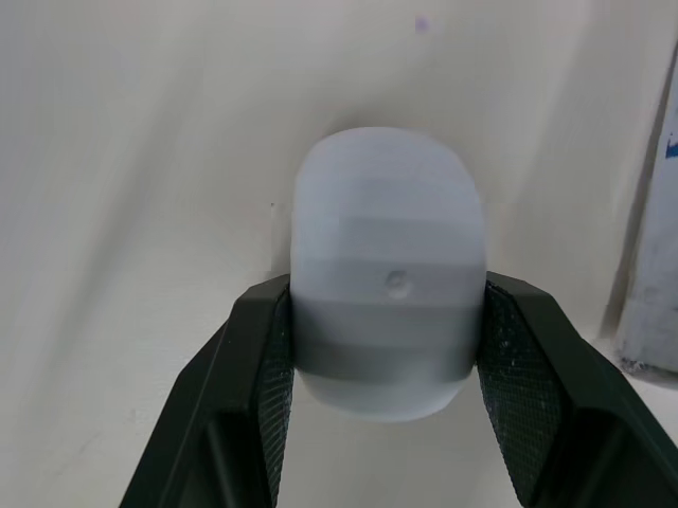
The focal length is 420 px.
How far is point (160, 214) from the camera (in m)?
0.102
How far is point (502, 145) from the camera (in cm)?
11.1
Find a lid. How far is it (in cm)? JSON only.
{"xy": [389, 329], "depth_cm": 8.0}
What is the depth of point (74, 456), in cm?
10.3
